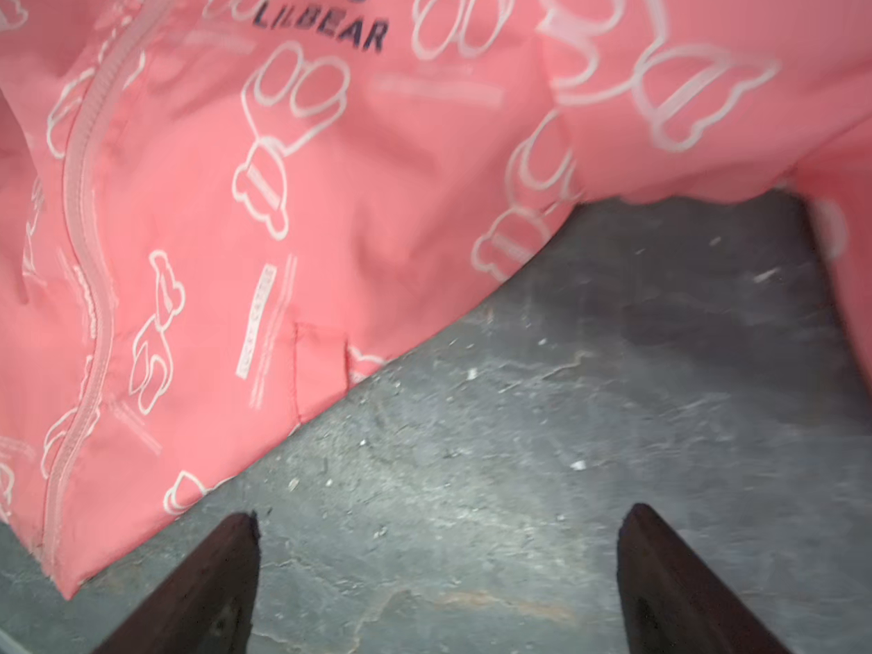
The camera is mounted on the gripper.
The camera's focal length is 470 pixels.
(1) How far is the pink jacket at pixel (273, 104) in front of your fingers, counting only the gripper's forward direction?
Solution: Approx. 12.1 cm.
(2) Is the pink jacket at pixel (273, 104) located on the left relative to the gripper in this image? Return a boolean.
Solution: True
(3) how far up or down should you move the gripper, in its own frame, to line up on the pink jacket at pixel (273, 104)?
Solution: Up: 6.7 cm.
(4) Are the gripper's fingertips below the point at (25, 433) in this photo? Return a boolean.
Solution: True.
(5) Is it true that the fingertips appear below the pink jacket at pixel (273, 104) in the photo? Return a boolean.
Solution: True.
